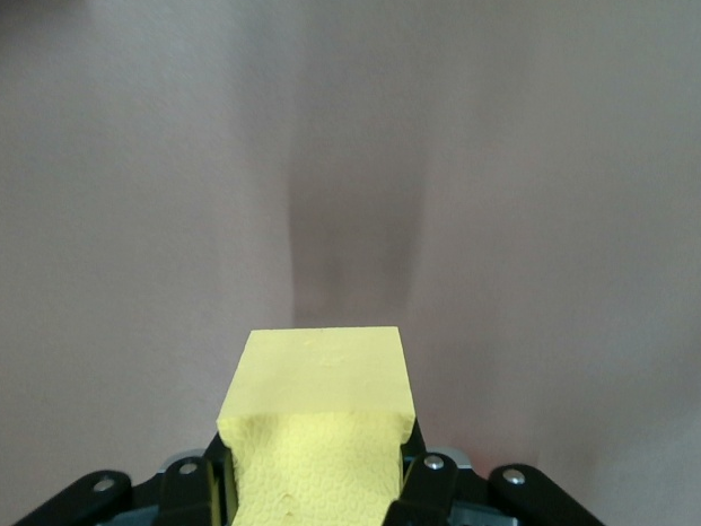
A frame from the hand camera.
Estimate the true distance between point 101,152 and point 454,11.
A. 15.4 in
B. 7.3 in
B. 7.3 in

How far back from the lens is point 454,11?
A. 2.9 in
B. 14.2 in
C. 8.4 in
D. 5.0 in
C. 8.4 in

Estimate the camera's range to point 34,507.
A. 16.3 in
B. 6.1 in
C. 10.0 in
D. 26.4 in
C. 10.0 in

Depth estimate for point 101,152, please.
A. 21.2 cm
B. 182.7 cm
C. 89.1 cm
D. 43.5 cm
A. 21.2 cm

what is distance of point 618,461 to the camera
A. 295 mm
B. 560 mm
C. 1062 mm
A. 295 mm

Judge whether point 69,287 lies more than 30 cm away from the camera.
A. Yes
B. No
B. No

